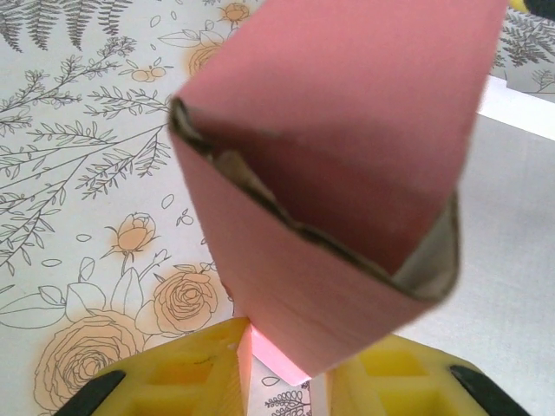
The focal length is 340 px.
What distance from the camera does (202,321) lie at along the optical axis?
143 millimetres

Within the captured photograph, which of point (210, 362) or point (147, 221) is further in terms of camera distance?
point (147, 221)

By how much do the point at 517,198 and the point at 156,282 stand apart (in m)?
0.208

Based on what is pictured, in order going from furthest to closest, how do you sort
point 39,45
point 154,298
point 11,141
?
point 39,45 → point 11,141 → point 154,298

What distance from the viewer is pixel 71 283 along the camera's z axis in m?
0.141

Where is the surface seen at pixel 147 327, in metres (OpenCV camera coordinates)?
(-0.054, 0.049, 0.138)

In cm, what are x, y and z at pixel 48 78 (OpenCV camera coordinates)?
(-12.8, -7.2, 18.5)

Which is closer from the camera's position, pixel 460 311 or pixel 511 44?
pixel 460 311

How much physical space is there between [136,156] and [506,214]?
208mm

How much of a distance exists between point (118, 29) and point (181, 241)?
0.493 ft

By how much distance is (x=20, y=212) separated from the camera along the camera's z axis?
150 mm

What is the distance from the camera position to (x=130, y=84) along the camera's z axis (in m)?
0.192

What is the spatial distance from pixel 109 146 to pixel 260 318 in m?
0.134

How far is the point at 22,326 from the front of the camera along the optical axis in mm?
131

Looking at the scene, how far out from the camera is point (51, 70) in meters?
0.188

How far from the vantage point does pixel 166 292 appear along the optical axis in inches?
5.72

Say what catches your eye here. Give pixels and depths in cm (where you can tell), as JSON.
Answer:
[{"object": "pink cardboard paper box", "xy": [347, 130]}, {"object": "white tablecloth", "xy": [78, 130], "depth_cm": 17.4}]

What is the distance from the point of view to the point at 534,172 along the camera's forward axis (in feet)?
0.700
